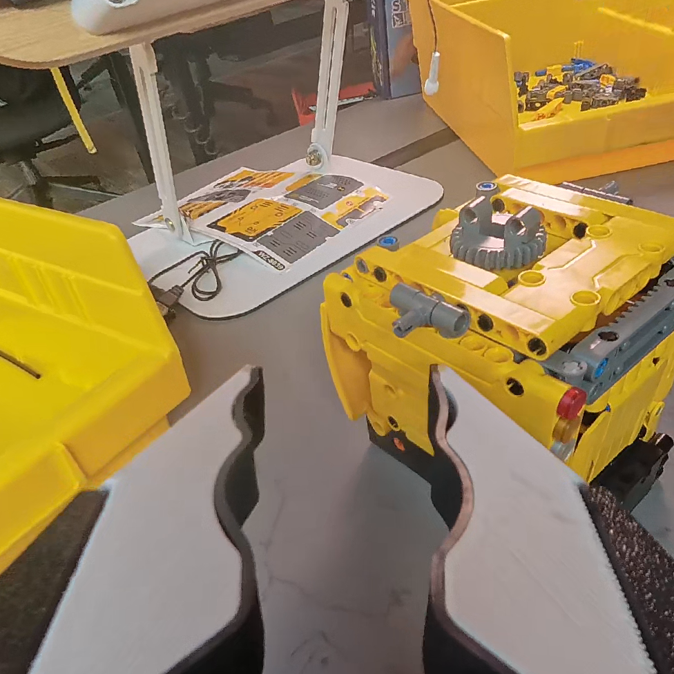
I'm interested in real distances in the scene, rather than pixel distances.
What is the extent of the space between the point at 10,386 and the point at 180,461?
11.10 inches

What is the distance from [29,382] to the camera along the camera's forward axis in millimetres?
330

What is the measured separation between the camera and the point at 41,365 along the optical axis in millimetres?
336

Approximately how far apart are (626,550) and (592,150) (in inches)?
15.48

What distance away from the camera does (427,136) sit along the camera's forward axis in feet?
1.86

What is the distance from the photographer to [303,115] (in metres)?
2.16

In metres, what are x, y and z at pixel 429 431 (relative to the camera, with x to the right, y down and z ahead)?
(0.022, 0.023, 0.127)

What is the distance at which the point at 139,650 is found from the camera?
2.49 inches

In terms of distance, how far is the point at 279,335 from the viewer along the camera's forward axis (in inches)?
13.29

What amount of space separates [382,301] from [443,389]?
56 mm

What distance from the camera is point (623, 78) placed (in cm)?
56.5

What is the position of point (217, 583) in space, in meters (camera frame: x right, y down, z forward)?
(-0.016, 0.034, 0.072)

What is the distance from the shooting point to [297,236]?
0.42 meters

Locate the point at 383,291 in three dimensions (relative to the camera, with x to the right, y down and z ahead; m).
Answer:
(0.015, -0.012, 0.176)

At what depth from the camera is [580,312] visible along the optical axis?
0.14 m
